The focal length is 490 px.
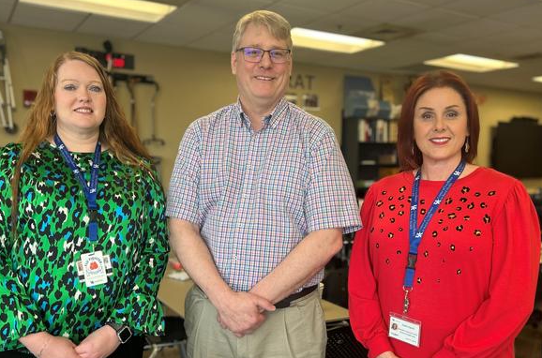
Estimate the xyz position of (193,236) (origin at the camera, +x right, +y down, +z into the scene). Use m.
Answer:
(-0.25, 0.18, 1.54)

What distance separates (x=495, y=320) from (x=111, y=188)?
1.21m

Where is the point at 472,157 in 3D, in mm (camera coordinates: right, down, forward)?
(663, -69, 1613)

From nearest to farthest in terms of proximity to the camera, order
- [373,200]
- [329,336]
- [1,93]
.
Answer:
[373,200], [329,336], [1,93]

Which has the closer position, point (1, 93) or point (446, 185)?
point (446, 185)

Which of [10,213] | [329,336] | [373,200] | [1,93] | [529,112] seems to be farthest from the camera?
[529,112]

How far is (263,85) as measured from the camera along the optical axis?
60.3 inches

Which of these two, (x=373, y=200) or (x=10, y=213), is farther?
(x=373, y=200)

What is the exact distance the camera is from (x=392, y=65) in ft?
26.2

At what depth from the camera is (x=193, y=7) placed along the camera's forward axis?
4.82 m

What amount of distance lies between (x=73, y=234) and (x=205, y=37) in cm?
501

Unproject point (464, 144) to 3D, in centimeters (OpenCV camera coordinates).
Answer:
(63, -11, 160)

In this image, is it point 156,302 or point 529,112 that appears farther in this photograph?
point 529,112

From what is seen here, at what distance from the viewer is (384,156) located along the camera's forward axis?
27.7 feet

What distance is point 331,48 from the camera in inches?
270

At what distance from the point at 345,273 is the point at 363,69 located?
235 inches

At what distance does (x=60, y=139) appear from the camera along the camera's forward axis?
5.21ft

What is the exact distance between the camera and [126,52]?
6316 mm

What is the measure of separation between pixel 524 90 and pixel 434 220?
10.6 metres

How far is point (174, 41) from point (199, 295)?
5.36 metres

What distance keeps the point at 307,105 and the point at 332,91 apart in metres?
0.58

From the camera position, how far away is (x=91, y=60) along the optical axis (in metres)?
1.61

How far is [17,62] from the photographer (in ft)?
18.7
